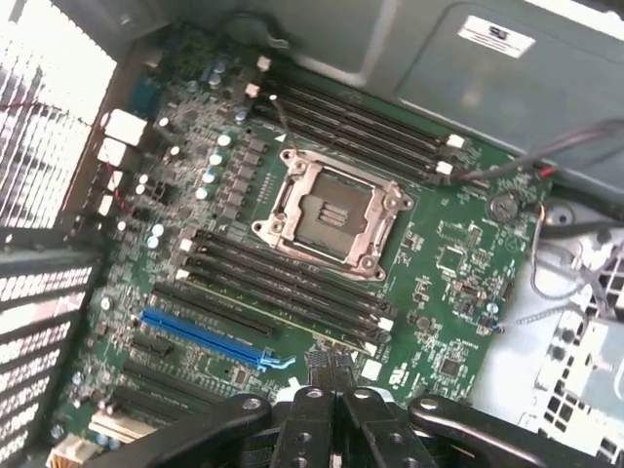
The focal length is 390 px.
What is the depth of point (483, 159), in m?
0.282
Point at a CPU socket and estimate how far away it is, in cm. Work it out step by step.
Location: (334, 212)
Endpoints: (278, 195), (387, 236)
Size in the image = √((387 − 278)² + (236 − 195)²) = 116 px
Actual size ≈ 8.3 cm
Distance = focal length × actual size / size in the image = 390 × 8.3 / 116 = 27.9 cm
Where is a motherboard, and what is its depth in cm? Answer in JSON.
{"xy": [293, 223], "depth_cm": 27.2}
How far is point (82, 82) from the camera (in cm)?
21.8
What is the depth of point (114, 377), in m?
0.278
